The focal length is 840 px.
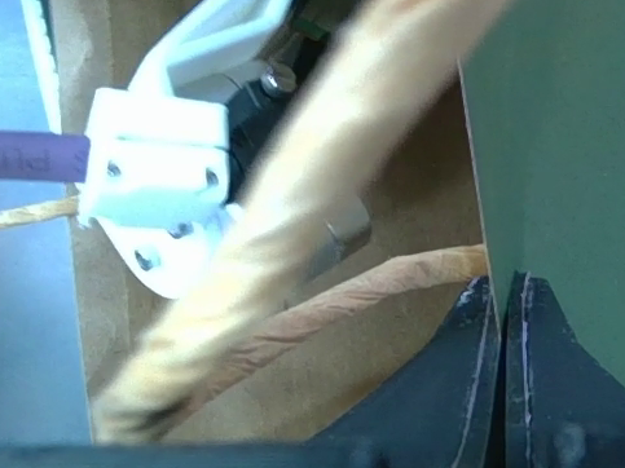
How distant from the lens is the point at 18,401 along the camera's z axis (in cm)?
50.2

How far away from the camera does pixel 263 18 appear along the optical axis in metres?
0.154

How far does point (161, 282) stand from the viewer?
16.6 cm

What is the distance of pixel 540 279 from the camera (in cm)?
13.9

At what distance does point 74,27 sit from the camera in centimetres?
34.3

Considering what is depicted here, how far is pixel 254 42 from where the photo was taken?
154mm

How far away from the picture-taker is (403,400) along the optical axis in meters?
0.091
